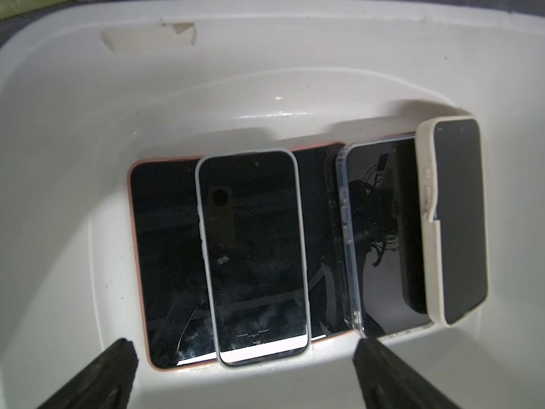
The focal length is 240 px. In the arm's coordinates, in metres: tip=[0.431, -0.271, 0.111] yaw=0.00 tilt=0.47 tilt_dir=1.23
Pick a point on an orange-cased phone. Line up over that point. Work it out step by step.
Orange-cased phone: at (164, 255)
Spot straight below the gripper: (226, 285)
Offset right in the image ≈ -0.043 m
Offset up in the image ≈ 0.021 m
Image right, in the arm's axes = (cos(yaw), sin(yaw)) = (cos(0.00), sin(0.00)) = (1.000, 0.000)
Image up, in the arm's axes = (-sin(yaw), cos(yaw)) = (0.000, 1.000)
Move = offset right × image right + offset up × image up = -0.043 × (1.000, 0.000) + 0.021 × (0.000, 1.000) = (-0.043, 0.021) m
Goal = tip + move = (0.431, -0.271) + (-0.043, 0.021) = (0.388, -0.250) m
Distance to move = √((-0.043)² + 0.021²) = 0.048 m
Lined up before the move (within 0.02 m)? 0.048 ≥ 0.02, so no
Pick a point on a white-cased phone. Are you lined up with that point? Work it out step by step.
White-cased phone: at (252, 255)
Spot straight below the gripper: (226, 285)
Offset right in the image ≈ 0.019 m
Offset up in the image ≈ 0.020 m
Image right, in the arm's axes = (cos(yaw), sin(yaw)) = (cos(0.00), sin(0.00)) = (1.000, 0.000)
Image up, in the arm's axes = (-sin(yaw), cos(yaw)) = (0.000, 1.000)
Move = offset right × image right + offset up × image up = 0.019 × (1.000, 0.000) + 0.020 × (0.000, 1.000) = (0.019, 0.020) m
Goal = tip + move = (0.431, -0.271) + (0.019, 0.020) = (0.450, -0.251) m
Distance to move = √(0.019² + 0.020²) = 0.028 m
Lined up (within 0.02 m)? 0.028 ≥ 0.02, so no
